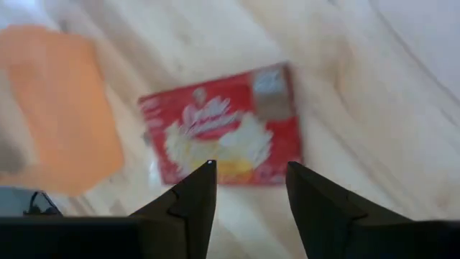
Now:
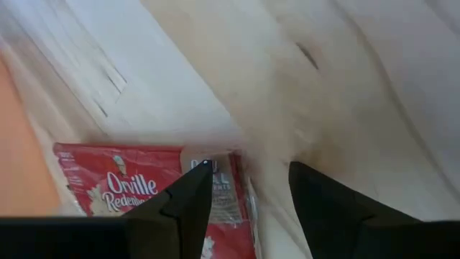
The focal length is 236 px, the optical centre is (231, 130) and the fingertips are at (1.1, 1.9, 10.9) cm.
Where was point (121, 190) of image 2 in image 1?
[195, 120]
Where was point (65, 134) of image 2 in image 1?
[137, 90]
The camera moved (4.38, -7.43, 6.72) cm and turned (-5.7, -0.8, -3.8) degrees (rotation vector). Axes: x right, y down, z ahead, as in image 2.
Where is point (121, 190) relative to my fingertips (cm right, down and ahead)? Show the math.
Match in image 1: (195, 120)
Lens distortion: small
With the camera's turn undone = (195, 120) rotated by (5.7, 0.8, 3.8) degrees = (200, 94)
Shift in y = 94 - 190 = -96 px
Pixels from centre = 94 - 130 = -36 px
Depth = (focal length * move down - pixels from centre * move ahead) / shift = (236 * (-7.43) - (-36) * 6.72) / (-96) = (-1753.48 - (-241.92)) / (-96) = -1511.56 / (-96) = 15.7 cm
Right of the camera = (x - centre x) * depth / focal length = (121 - 231) * 15.7 / 236 = -7.3 cm
Down from the camera = (y - centre y) * depth / focal length = (190 - 130) * 15.7 / 236 = 4.0 cm
From the fingertips = (right, down, depth) - fingertips = (-7.3, 4.0, 15.7) - (1.1, 1.9, 10.9) = (-8.4, 2.1, 4.8) cm
Between the fingers? no
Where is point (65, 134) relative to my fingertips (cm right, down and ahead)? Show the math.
Match in image 1: (137, 90)
Lens distortion: small
With the camera's turn undone = (137, 90) rotated by (5.7, 0.8, 3.8) degrees = (142, 59)
Shift in x = 142 - 65 = 77 px
Pixels from centre = 142 - 231 = -89 px
Depth = (focal length * move right - pixels from centre * move ahead) / shift = (236 * 4.38 - (-89) * 6.72) / 77 = (1033.68 - (-598.08)) / 77 = 1631.76 / 77 = 21.2 cm
Right of the camera ~ -15.1 cm
Down from the camera ~ 0.3 cm
From the fingertips = (right, down, depth) - fingertips = (-15.1, 0.3, 21.2) - (1.1, 1.9, 10.9) = (-16.2, -1.6, 10.3) cm
Between the fingers? no
